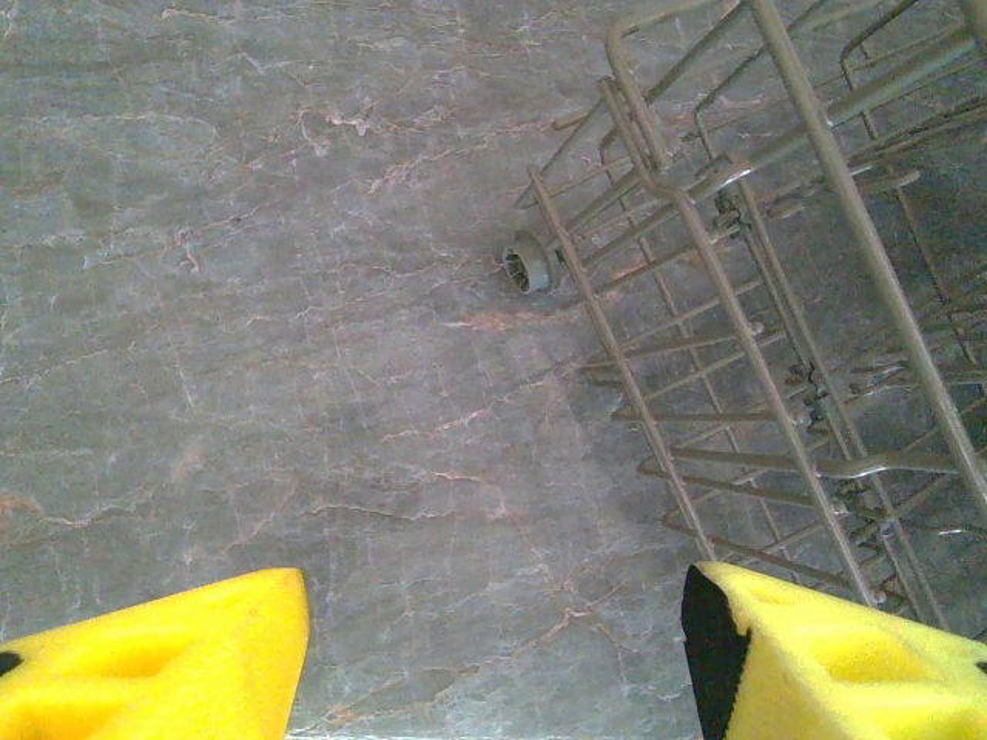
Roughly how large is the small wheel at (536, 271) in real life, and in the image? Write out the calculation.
Physical size ≈ 3.2 cm
Opposite edges: (508, 247), (553, 286)
Size in the image = sqrt((553 - 508)^2 + (286 - 247)^2) = 60 px
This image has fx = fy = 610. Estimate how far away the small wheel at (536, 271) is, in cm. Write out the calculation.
Distance from the camera = focal length * physical size / size in the image = 610 * 3.2 / 60 = 32.5 cm
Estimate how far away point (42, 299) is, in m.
0.28
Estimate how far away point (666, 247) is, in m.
0.36
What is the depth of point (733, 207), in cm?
36.2
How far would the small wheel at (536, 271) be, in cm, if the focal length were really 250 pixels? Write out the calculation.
Distance from the camera = focal length * physical size / size in the image = 250 * 3.2 / 60 = 13.3 cm
